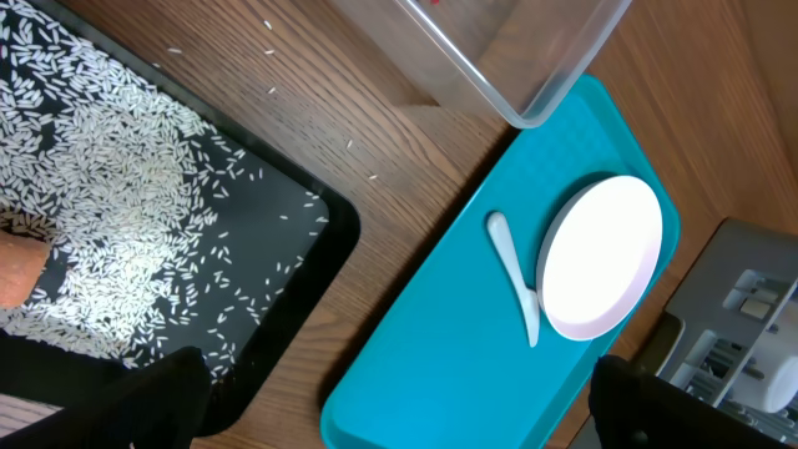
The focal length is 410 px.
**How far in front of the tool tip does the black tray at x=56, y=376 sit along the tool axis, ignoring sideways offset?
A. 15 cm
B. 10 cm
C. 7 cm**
B

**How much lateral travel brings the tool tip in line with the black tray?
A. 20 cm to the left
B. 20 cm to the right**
A

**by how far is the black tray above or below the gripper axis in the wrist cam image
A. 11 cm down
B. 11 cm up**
A

